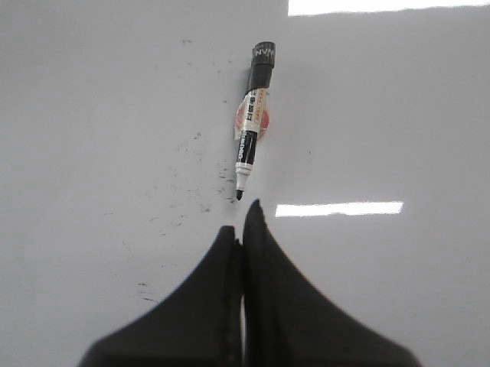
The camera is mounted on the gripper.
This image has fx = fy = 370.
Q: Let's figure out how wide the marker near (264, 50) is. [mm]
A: Somewhere near 17 millimeters.
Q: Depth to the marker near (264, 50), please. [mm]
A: I'd say 327 millimeters.
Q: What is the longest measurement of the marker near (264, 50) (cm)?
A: 13.8 centimeters end to end.
